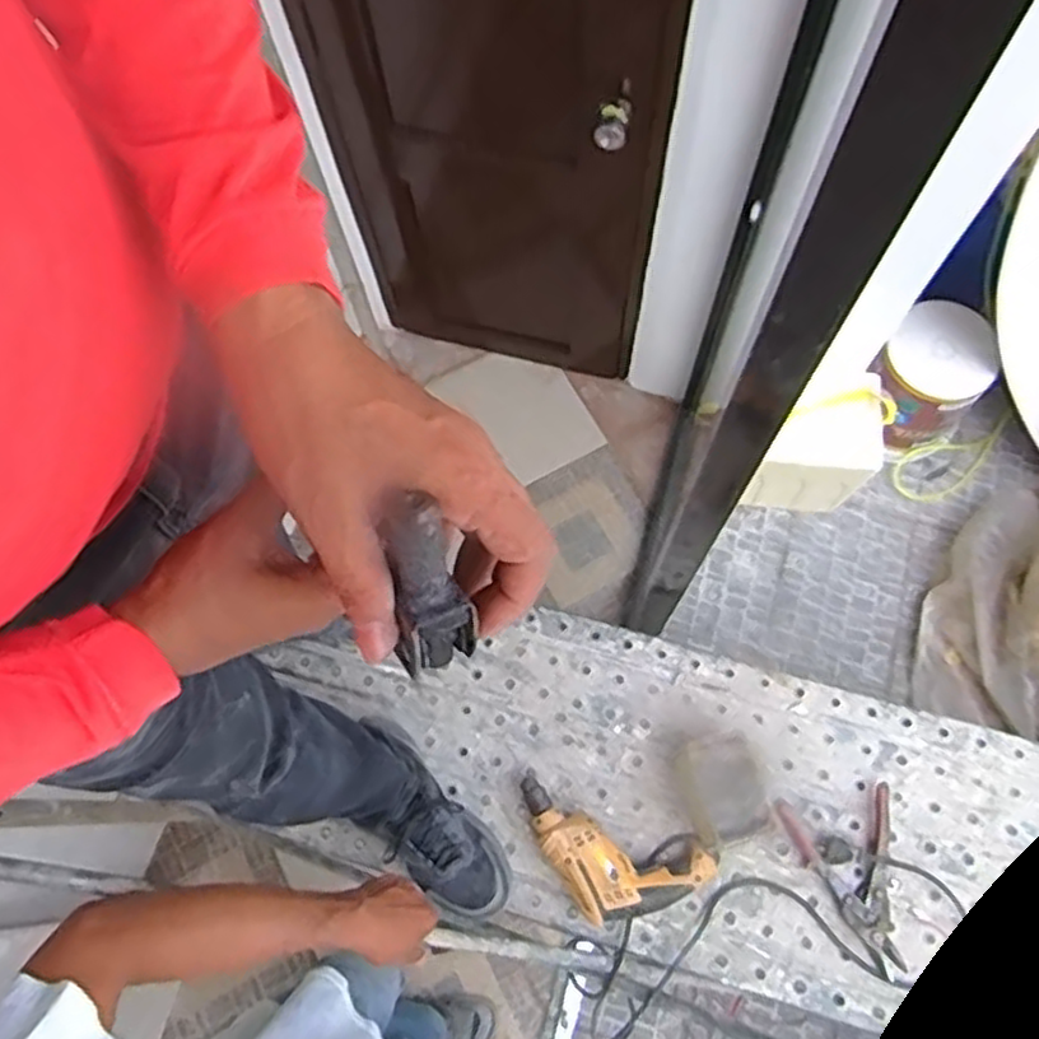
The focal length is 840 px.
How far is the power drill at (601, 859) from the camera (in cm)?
110.4
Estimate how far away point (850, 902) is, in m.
1.092
